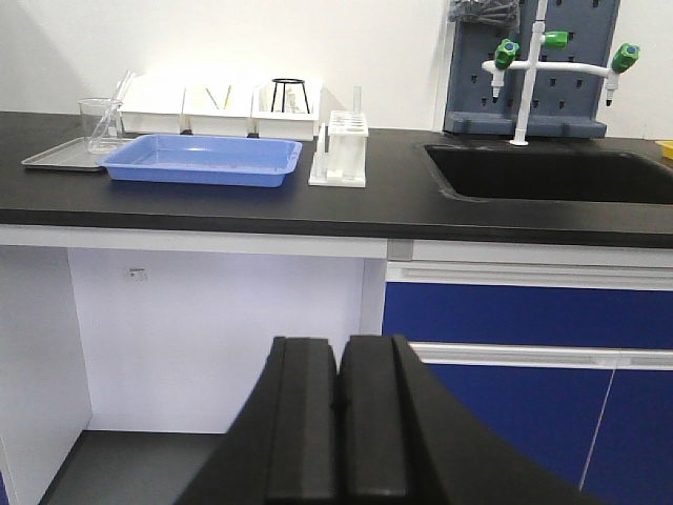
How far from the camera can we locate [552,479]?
70mm

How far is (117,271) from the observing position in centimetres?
118.9

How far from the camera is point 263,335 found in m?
1.252

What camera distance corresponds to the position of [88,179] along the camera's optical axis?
877 mm

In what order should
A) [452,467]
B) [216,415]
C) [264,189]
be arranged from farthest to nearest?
[216,415] → [264,189] → [452,467]

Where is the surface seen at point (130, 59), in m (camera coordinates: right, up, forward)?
(-0.537, 0.470, 1.380)

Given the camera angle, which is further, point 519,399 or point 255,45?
point 255,45

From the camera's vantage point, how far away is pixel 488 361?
2.795 ft

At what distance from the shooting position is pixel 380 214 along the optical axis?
77.9cm

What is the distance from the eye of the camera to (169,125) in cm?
122.8

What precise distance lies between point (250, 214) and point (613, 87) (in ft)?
2.699

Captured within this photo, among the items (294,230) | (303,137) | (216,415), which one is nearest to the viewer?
(294,230)

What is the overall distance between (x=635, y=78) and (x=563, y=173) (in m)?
0.376

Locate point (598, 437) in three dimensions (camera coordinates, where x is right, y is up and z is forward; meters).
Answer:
(0.466, -0.353, 0.914)

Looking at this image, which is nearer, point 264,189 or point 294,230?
point 294,230

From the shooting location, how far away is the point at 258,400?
0.092m

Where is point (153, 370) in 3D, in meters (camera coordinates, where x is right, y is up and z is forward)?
(-0.447, -0.333, 1.287)

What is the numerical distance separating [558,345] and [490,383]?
12.7 centimetres

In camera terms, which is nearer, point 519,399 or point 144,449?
point 519,399

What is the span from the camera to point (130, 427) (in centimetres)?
135.1

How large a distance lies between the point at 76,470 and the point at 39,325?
400 millimetres

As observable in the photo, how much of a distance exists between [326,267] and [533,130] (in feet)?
2.116

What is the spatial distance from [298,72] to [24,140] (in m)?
0.670
